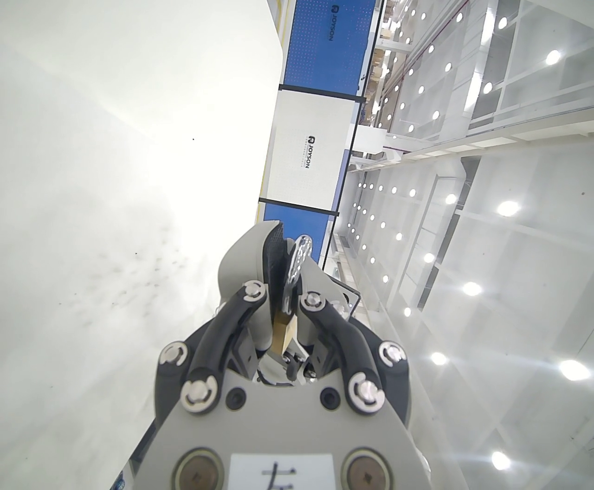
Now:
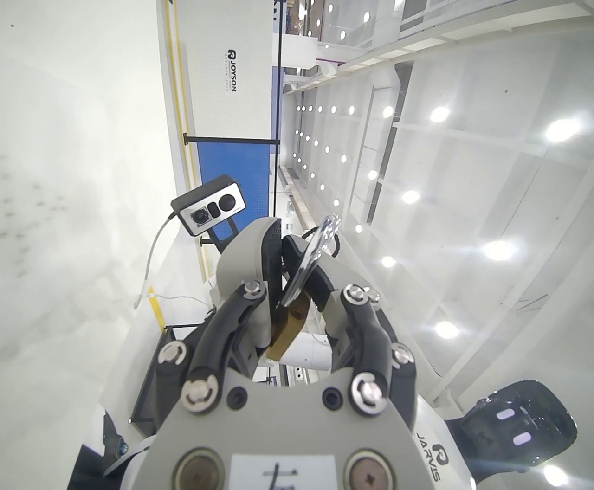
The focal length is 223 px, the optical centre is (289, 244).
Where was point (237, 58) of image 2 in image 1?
[315, 143]
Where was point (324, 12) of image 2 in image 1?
[395, 109]
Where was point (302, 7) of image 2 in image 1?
[376, 104]
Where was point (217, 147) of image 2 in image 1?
[282, 210]
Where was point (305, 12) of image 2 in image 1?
[378, 108]
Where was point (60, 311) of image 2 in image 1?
[151, 346]
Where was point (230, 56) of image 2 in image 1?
[309, 141]
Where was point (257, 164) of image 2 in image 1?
[314, 230]
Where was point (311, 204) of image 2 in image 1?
[358, 274]
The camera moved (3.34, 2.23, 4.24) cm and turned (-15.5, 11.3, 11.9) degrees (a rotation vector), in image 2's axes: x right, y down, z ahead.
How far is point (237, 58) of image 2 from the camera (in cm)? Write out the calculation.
In image 1: (315, 143)
Lens distortion: too large to triangulate
Depth by eye ≈ 218.0 cm
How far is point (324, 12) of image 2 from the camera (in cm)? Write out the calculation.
In image 1: (395, 109)
Lens distortion: too large to triangulate
Depth by eye ≈ 855.7 cm
